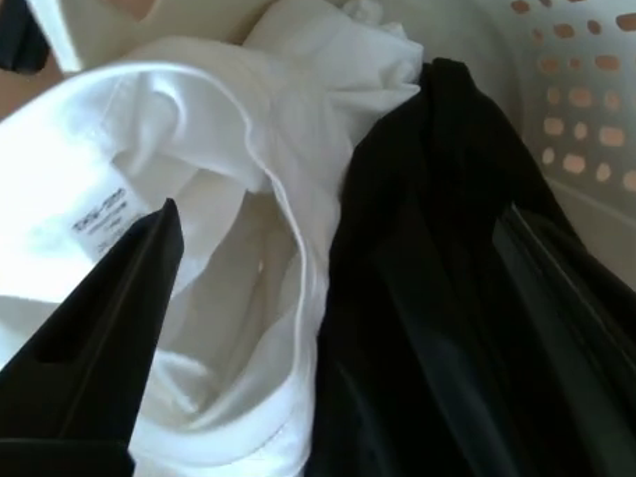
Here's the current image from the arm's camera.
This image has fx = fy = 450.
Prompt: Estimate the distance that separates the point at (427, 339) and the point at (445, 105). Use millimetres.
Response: ~202 millimetres

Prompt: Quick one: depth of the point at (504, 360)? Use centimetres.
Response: Somewhere near 24 centimetres.

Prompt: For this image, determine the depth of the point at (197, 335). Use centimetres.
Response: Estimated at 21 centimetres.

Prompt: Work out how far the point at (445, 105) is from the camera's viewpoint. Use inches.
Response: The point at (445, 105) sits about 14 inches away.

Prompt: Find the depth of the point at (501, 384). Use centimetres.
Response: The point at (501, 384) sits about 23 centimetres away.

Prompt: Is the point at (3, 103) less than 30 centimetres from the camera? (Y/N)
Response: N.

